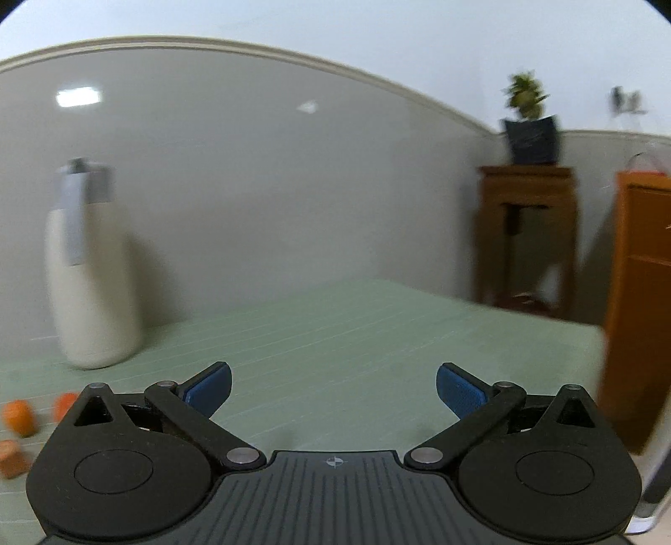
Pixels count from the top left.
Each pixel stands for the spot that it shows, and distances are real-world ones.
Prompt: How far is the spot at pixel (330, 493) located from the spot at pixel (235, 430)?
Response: Best guess: 21.3 centimeters.

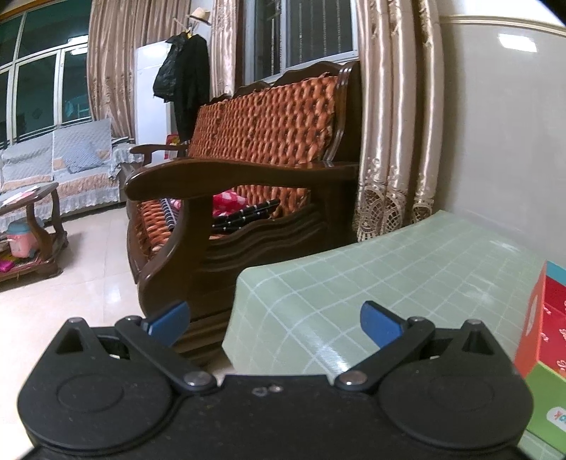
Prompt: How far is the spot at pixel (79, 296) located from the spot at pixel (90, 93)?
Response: Best guess: 258.1 centimeters.

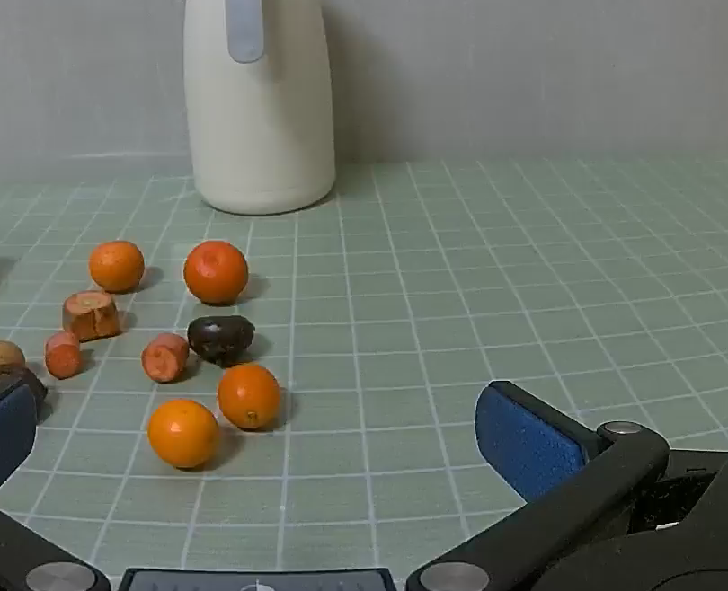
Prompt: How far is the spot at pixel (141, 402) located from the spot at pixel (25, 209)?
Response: Best guess: 35.1 centimeters.

